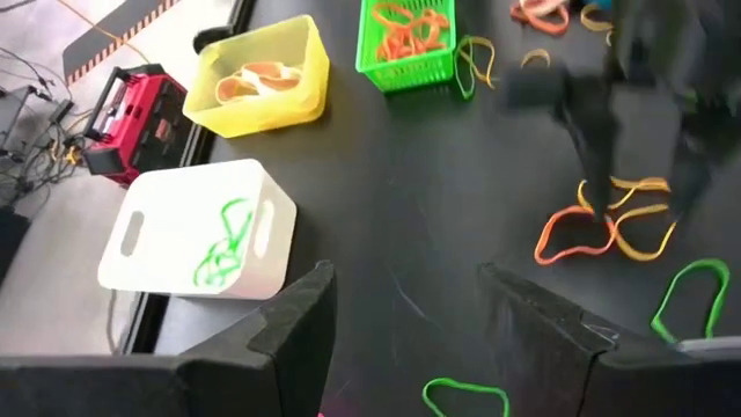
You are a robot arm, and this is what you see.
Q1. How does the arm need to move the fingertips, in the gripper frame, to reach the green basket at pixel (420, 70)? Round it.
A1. To get to the green basket: 2 inches to the right, 2 inches up and 14 inches forward.

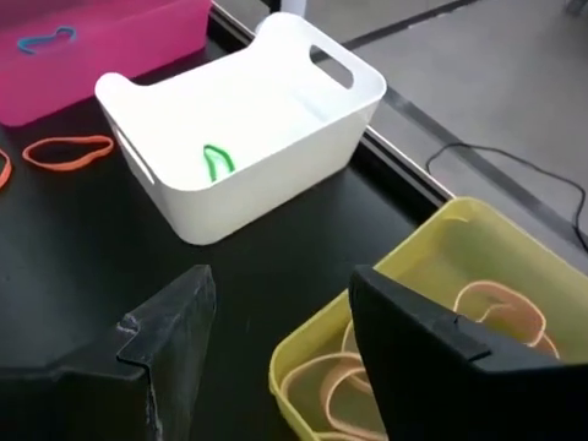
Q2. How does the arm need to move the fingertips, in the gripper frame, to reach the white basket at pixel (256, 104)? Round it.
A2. To get to the white basket at pixel (256, 104): 0 inches to the left, 1 inch up and 12 inches forward.

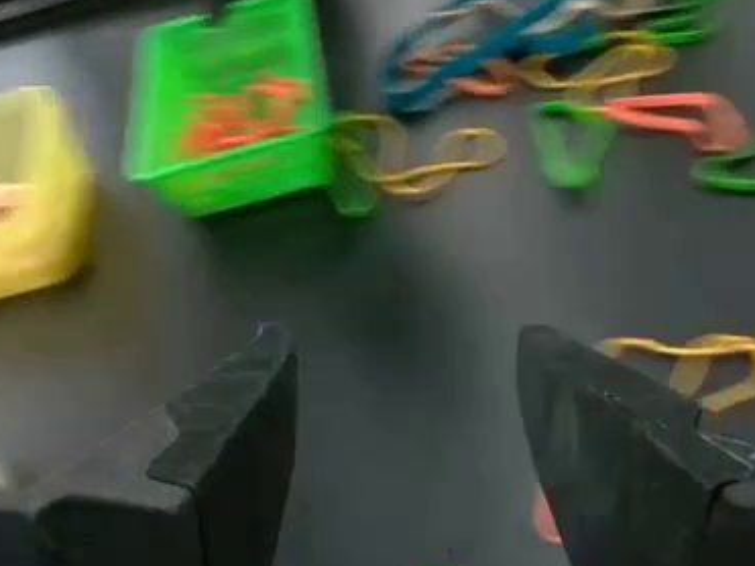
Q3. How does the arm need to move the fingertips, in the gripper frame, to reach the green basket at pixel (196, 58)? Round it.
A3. To get to the green basket at pixel (196, 58): 5 inches to the left, 1 inch up and 16 inches forward.

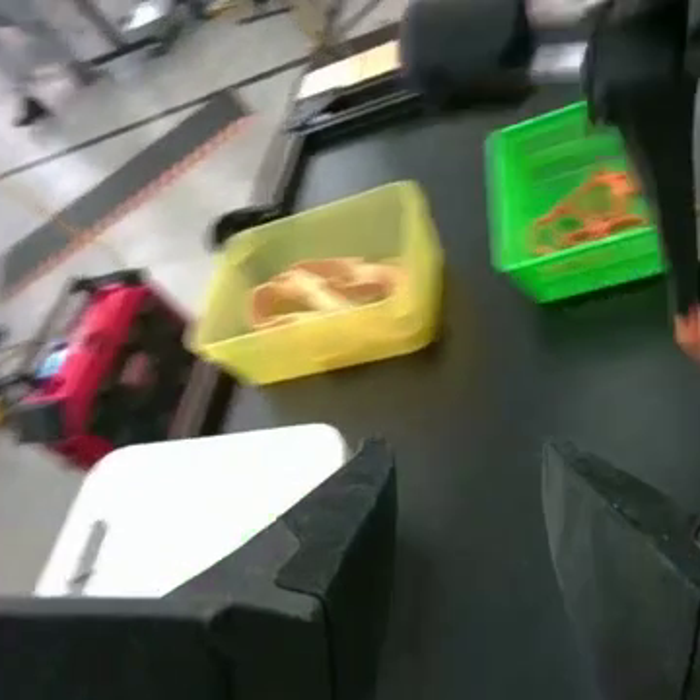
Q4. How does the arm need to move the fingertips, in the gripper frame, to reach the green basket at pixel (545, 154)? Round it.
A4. To get to the green basket at pixel (545, 154): 4 inches to the right, 1 inch up and 17 inches forward.

